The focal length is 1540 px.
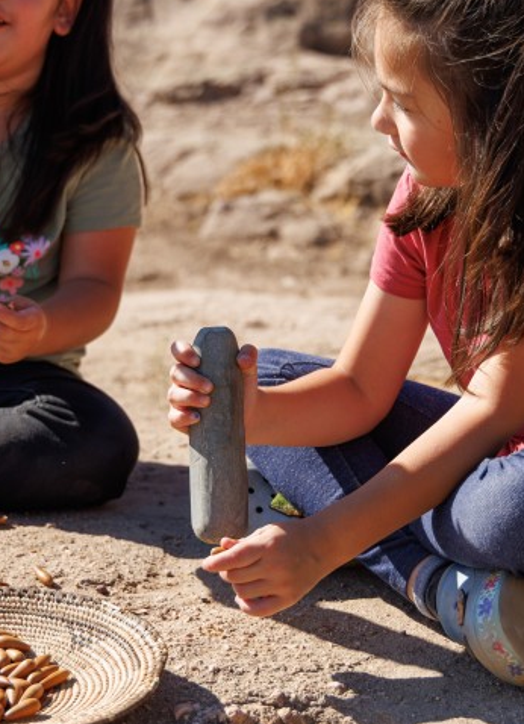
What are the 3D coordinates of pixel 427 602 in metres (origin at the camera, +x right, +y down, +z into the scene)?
(0.30, 0.43, 2.76)

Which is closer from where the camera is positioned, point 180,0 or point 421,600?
point 421,600

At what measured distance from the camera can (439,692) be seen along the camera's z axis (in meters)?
2.59

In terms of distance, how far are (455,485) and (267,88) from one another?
5.33 meters

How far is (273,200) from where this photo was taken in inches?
267

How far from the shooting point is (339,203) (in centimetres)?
669

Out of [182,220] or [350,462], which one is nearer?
[350,462]

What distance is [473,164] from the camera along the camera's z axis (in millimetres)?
2518

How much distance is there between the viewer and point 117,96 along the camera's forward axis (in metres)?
3.65

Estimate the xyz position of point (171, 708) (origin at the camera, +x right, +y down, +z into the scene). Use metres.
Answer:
(-0.15, 0.56, 2.50)

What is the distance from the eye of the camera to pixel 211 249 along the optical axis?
655 centimetres

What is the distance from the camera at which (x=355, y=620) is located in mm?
2859

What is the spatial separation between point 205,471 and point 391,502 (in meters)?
0.33

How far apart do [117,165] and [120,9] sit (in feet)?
16.0

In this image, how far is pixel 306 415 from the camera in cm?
287

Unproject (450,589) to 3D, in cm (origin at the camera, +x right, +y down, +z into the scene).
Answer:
(33, 40, 270)

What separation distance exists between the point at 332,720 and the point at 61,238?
1.49 meters

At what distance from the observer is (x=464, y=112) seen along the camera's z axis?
2.51 metres

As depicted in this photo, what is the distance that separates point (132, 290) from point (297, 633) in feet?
11.1

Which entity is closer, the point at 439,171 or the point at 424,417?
the point at 439,171

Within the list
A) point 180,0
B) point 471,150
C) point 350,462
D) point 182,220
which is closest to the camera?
point 471,150

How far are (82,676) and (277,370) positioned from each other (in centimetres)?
81

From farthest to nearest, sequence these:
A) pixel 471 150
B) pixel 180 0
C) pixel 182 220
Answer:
pixel 180 0, pixel 182 220, pixel 471 150
